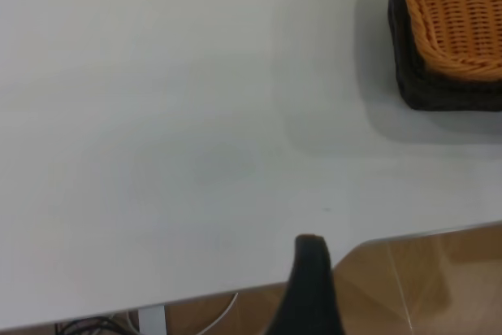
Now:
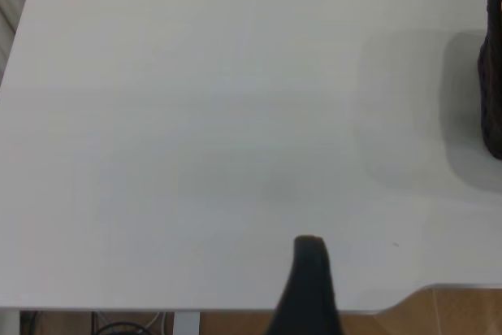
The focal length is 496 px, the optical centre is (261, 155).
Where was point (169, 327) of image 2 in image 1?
[134, 314]
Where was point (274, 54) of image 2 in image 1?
[184, 33]
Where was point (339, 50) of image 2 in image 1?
[250, 21]
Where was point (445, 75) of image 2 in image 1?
[357, 33]
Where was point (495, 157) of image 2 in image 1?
[412, 109]
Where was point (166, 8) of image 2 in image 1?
out of view
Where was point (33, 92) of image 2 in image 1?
out of view
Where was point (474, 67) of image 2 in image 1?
[384, 21]
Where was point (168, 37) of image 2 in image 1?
[68, 29]
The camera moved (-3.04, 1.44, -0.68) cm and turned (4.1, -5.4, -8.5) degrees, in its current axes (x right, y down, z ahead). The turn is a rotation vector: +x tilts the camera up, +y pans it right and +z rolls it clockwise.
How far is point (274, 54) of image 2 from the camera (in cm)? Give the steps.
In image 1: (184, 33)
Lens distortion: small
Without the rotation = (184, 33) rotated by (-4.1, 5.4, 8.5) degrees = (248, 64)
Disparity in x = 248 - 274 = -26 px
Pixels from centre = 248 - 261 = -13 px
Depth = (focal length * move right - pixels from centre * move ahead) / disparity = (496 * (-3.04) - (-13) * (-0.68)) / (-26) = (-1507.84 - 8.84) / (-26) = -1516.68 / (-26) = 58.3 cm
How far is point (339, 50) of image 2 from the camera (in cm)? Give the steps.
In image 1: (250, 21)
Lens distortion: small
Without the rotation = (250, 21) rotated by (-4.1, 5.4, 8.5) degrees = (314, 61)
Disparity in x = 314 - 339 = -25 px
Pixels from centre = 314 - 261 = 53 px
Depth = (focal length * move right - pixels from centre * move ahead) / disparity = (496 * (-3.04) - 53 * (-0.68)) / (-25) = (-1507.84 - (-36.04)) / (-25) = -1471.8 / (-25) = 58.9 cm
